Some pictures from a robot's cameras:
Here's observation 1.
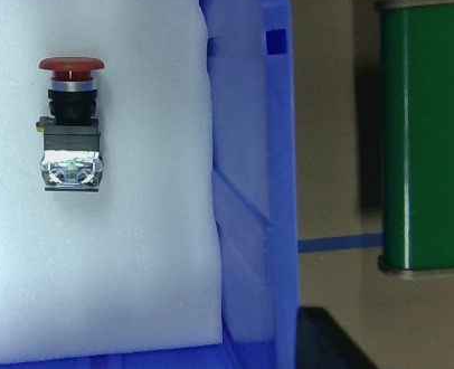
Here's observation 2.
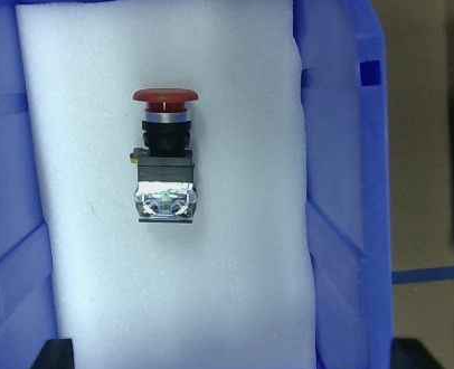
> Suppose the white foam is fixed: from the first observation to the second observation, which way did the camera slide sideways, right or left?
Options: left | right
left
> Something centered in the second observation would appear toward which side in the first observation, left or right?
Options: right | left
left
